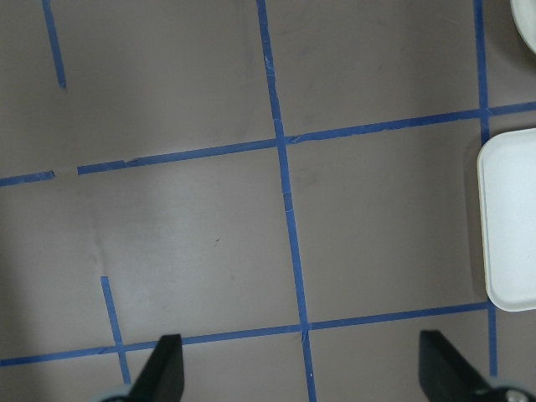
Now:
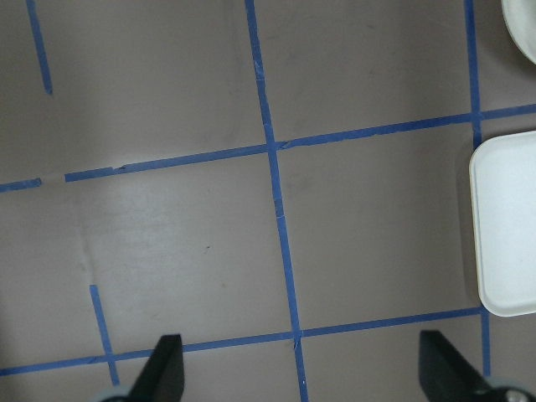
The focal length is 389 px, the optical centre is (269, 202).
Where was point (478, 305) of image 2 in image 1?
[485, 300]
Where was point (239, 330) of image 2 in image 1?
[247, 322]
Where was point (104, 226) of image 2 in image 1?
[115, 218]
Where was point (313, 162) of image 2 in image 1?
[322, 157]
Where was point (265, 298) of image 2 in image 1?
[274, 291]
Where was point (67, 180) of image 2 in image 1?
[80, 173]
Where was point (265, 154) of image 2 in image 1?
[275, 148]
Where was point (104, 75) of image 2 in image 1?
[117, 70]
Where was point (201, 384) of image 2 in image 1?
[209, 376]
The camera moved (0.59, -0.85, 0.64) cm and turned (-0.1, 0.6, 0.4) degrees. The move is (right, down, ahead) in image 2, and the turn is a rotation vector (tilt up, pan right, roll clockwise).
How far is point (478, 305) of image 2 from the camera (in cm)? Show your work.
Same point in image 1: (485, 300)
Lens distortion: small
Without the rotation = (485, 300) rotated by (0.1, -0.6, -0.4) degrees = (480, 297)
Shift in y = 297 - 305 = -8 px, too small to triangulate
Depth by eye ≈ 48.9 cm
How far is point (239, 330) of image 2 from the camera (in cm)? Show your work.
Same point in image 1: (247, 322)
Lens distortion: small
Without the rotation = (247, 322) rotated by (0.1, -0.6, -0.4) degrees = (244, 321)
Shift in y = 321 - 330 = -9 px, too small to triangulate
Depth by eye ≈ 49.9 cm
